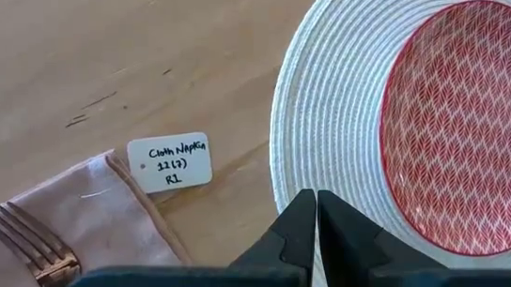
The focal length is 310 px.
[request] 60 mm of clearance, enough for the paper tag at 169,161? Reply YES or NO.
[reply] YES
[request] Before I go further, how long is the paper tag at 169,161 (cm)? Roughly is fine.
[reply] 5 cm
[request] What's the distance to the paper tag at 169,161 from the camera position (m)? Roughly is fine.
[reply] 0.20 m
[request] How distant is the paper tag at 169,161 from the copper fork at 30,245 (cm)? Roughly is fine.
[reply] 9 cm
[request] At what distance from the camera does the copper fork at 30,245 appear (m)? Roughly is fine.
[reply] 0.18 m
